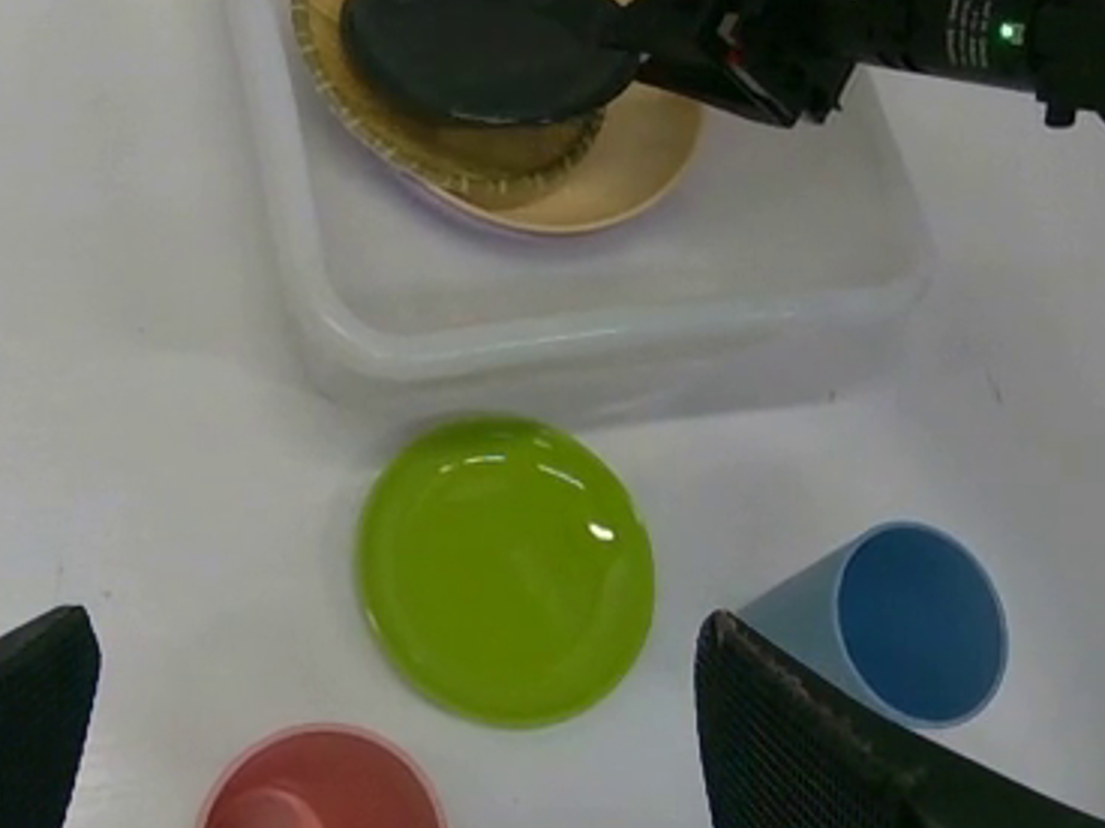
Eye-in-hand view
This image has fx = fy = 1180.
Does the black plate at (466,34) need to move down or up in the image so that it reaches the lime green plate at (505,565)?
=> Down
Based on the image, is the lime green plate at (505,565) less than 4 inches across?
=> No
Determine if the blue cup sits right or left of the lime green plate at (505,565) in the picture.
=> Right
To end up at the blue cup, should the black plate at (466,34) be nudged left or right?
=> Right
vertically in the picture, does the blue cup go down or up to reach the black plate at (466,34)?
=> Up
